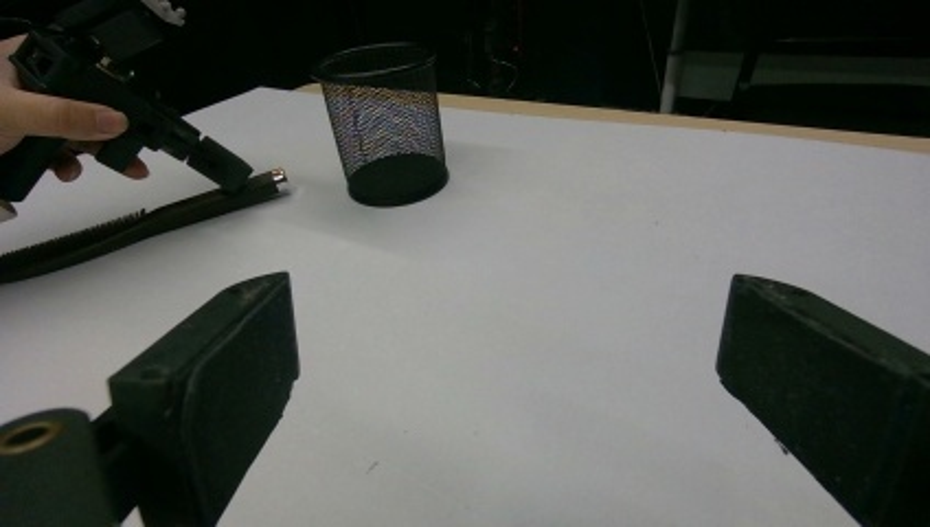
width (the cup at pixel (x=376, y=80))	0.075 m
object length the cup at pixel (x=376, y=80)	0.125 m
